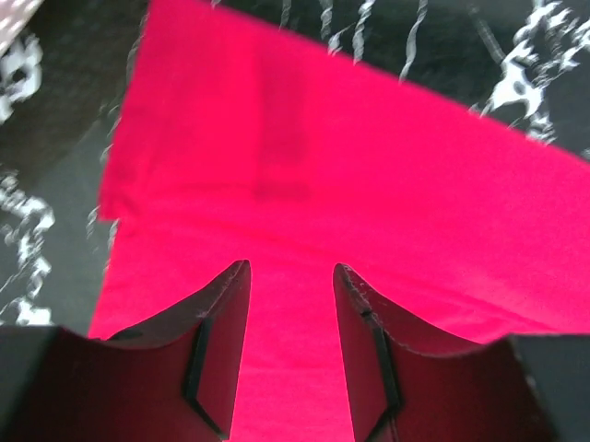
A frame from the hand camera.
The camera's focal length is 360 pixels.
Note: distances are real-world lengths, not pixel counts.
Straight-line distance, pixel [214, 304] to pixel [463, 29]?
Looks like 178 millimetres.
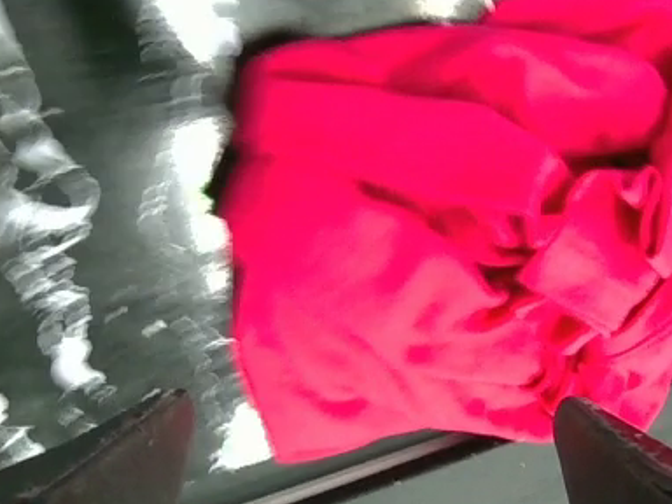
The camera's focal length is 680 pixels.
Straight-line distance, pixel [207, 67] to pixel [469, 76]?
Looks like 89 millimetres.
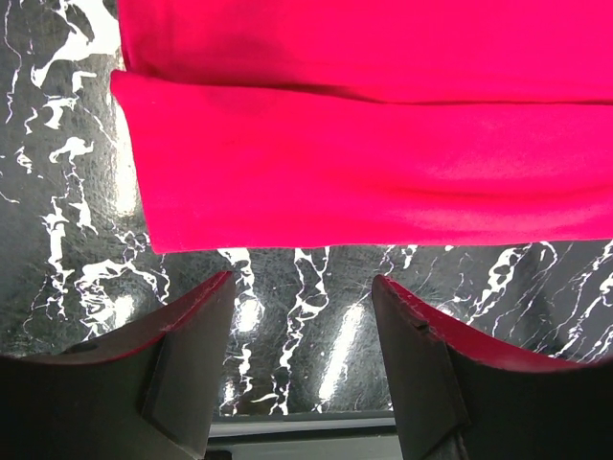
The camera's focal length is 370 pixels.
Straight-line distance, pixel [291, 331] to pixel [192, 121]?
Looks like 175 millimetres.
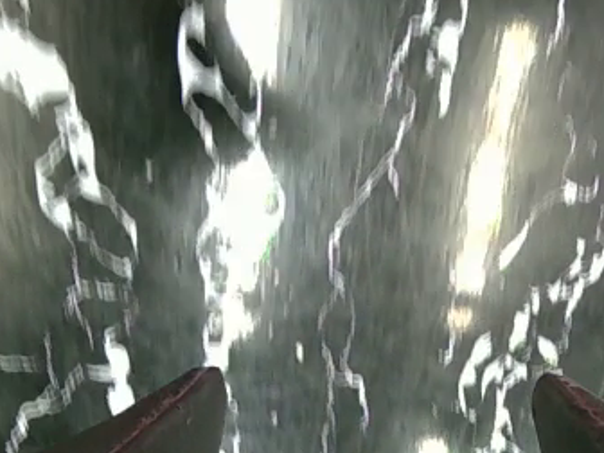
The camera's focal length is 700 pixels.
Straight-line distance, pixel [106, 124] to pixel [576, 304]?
Looks like 195 millimetres.
